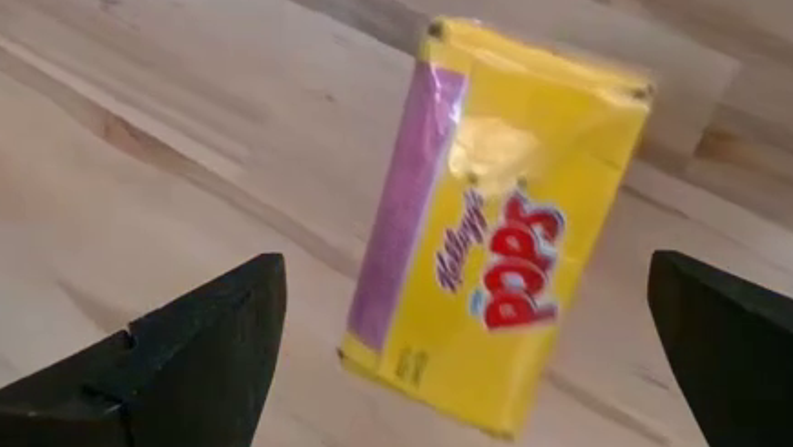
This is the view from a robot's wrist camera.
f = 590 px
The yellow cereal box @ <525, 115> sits 3 centimetres from the gripper's fingertips.
